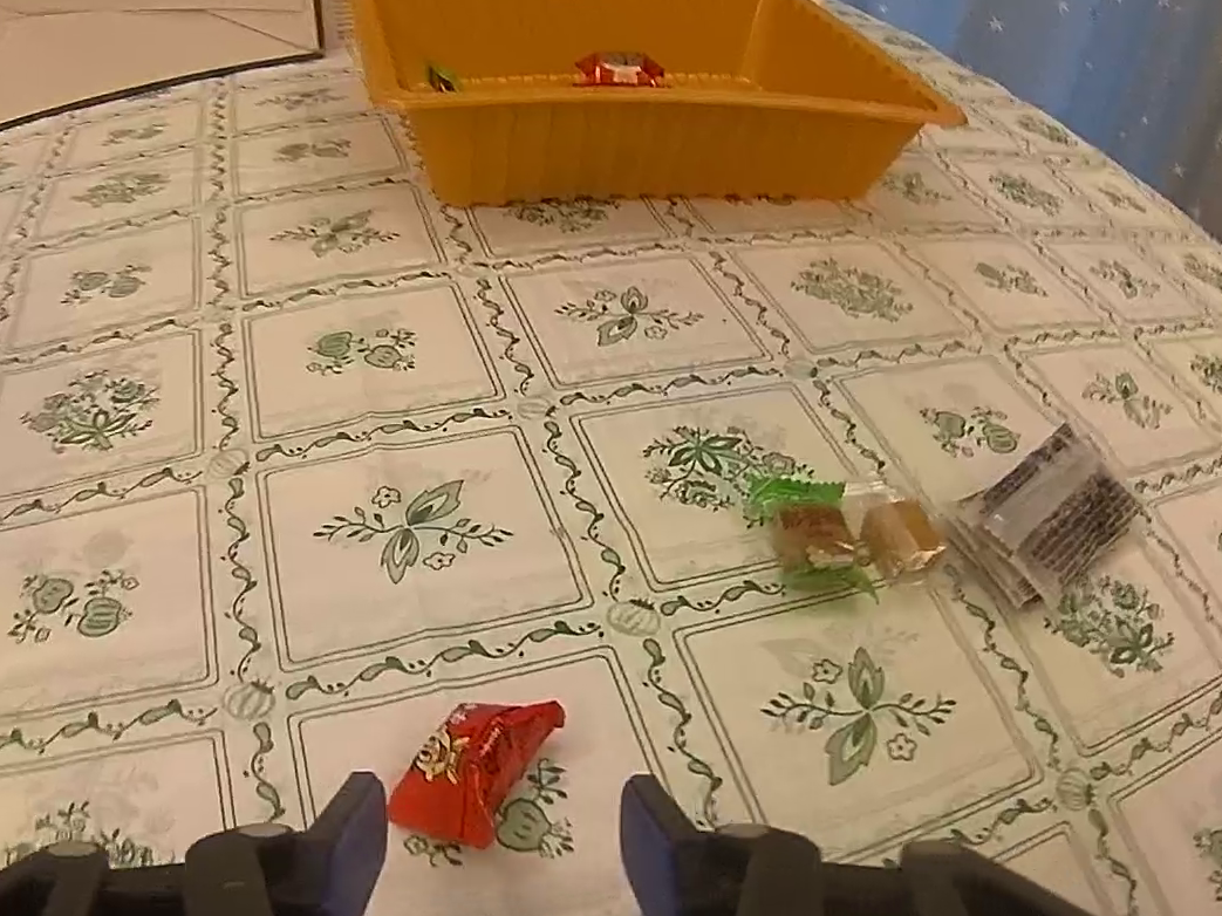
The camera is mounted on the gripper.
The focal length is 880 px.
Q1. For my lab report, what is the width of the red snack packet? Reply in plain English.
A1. To grasp the red snack packet, the gripper must open about 0.022 metres.

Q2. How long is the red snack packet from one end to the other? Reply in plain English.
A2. The longest measurement of the red snack packet is around 0.036 metres.

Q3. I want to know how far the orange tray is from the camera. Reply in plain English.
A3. The distance between the lens and the orange tray is 0.343 metres.

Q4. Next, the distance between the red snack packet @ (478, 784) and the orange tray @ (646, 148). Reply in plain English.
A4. As the crow flies, the red snack packet to the orange tray is 0.288 metres.

